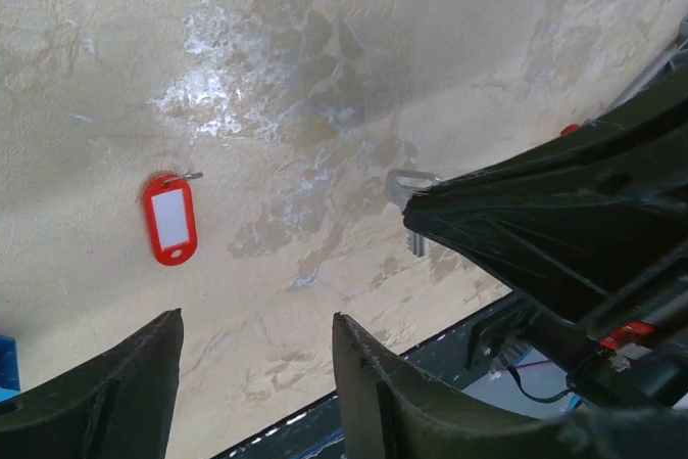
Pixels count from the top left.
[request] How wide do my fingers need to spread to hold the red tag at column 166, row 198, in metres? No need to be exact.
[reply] Roughly 0.02 metres.
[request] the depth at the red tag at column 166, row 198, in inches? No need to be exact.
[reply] Roughly 8 inches.
